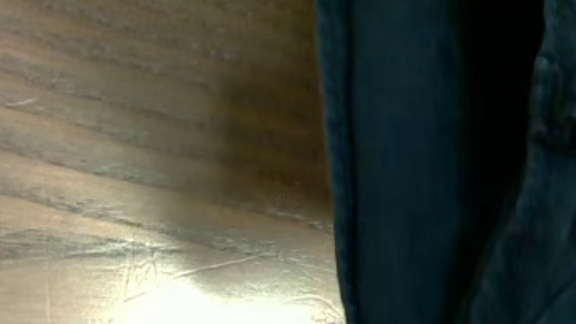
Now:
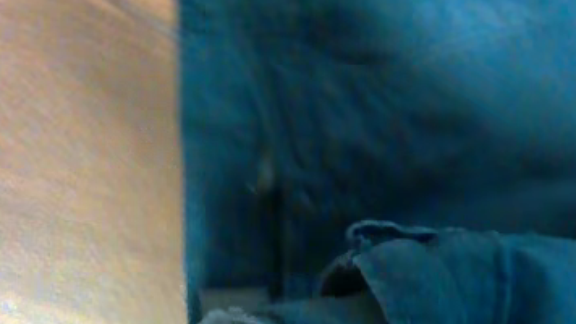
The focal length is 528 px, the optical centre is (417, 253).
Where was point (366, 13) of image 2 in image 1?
out of view
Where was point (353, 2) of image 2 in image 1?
out of view
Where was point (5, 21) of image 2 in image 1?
out of view
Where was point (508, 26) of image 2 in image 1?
out of view
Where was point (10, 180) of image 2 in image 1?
out of view
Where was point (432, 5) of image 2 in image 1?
out of view
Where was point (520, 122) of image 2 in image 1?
out of view
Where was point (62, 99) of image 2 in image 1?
out of view
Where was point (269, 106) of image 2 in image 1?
out of view
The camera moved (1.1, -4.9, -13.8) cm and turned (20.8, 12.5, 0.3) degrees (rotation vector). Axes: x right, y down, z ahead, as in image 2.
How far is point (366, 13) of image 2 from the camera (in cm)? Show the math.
In image 1: out of view, so can't triangulate
Depth by eye ≈ 28.8 cm
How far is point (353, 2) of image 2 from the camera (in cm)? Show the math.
In image 1: out of view, so can't triangulate
Depth by eye ≈ 28.4 cm
